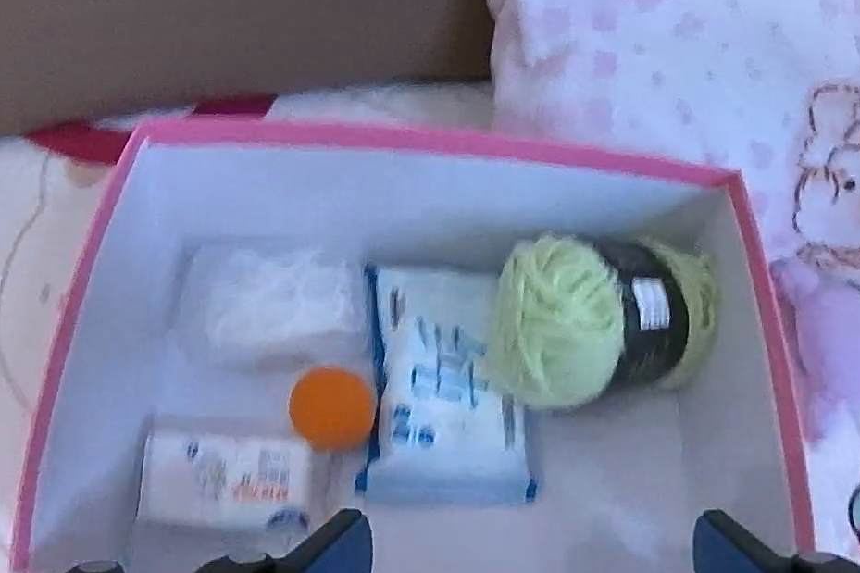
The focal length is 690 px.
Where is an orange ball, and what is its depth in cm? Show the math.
Pixel: (330, 408)
Edges: (288, 407), (375, 409)
Apparent span = √((375 - 288)² + (409 - 407)²) = 87 px
Physical span ≈ 4.0 cm
Depth = focal length × physical span / apparent span = 690 × 4.0 / 87 = 31.7 cm
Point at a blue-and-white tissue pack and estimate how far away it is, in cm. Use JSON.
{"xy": [449, 392], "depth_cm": 32.9}
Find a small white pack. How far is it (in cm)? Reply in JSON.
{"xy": [227, 480], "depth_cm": 28.8}
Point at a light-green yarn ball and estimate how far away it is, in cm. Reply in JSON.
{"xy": [574, 332], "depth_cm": 28.9}
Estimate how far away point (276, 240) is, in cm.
34.2
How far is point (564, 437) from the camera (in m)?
0.35
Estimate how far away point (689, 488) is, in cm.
34.5
